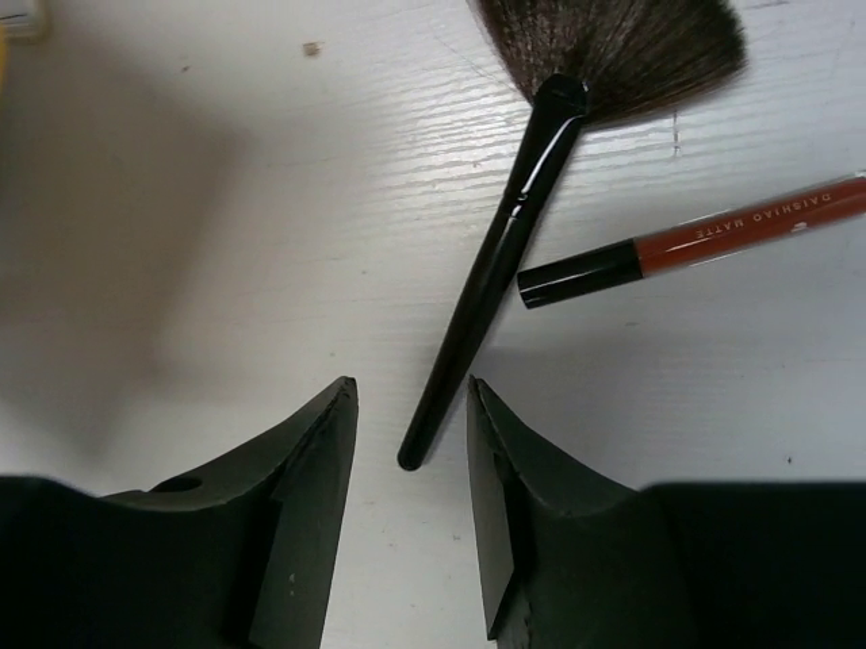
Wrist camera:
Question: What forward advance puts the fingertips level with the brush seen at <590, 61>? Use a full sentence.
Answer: The forward offset of the brush seen at <590, 61> from the gripper's fingertips along the gripper's axis is 7.9 cm.

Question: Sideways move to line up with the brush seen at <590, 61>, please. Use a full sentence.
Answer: To be in line with the brush seen at <590, 61>, the fingertips should slide 5.2 cm right.

